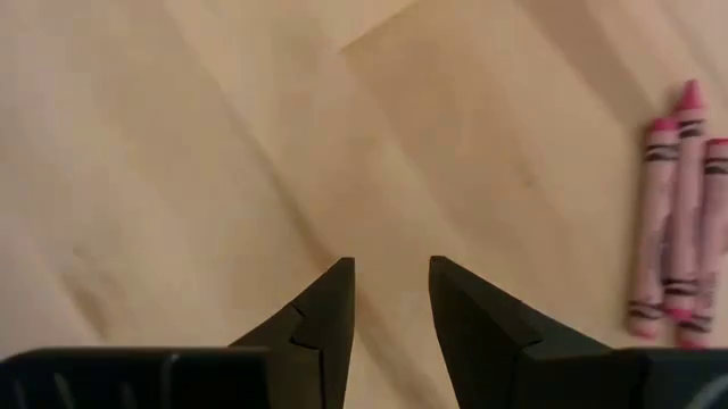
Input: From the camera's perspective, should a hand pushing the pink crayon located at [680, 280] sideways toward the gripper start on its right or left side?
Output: Right.
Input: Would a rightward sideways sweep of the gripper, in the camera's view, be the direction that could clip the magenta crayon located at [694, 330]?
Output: Yes.
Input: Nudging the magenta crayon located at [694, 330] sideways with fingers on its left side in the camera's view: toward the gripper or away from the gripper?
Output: Away from the gripper.
